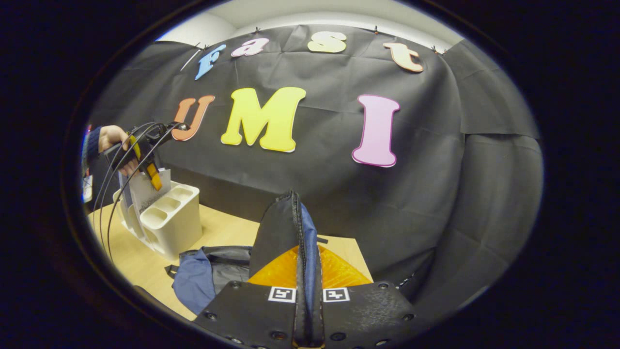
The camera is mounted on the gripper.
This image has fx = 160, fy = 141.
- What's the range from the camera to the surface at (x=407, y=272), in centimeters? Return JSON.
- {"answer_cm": 58.1}
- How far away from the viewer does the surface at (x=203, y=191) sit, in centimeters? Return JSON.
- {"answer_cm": 68.8}
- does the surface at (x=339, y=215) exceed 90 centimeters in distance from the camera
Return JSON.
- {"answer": false}
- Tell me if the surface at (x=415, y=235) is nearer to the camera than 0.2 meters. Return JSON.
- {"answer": false}
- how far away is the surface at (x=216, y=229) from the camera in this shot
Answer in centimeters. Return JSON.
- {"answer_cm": 55.8}
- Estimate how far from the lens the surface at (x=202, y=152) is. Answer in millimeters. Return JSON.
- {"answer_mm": 650}
